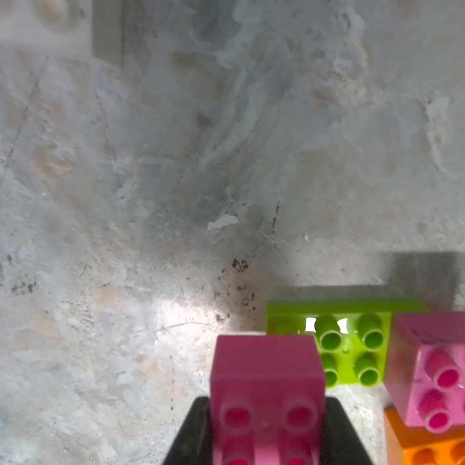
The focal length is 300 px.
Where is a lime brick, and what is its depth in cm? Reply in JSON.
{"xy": [349, 327], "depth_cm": 11.9}
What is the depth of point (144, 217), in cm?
11.5
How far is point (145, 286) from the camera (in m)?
0.123
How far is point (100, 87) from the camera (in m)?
0.102
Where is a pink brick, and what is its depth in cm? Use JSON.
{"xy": [268, 381], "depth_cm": 9.1}
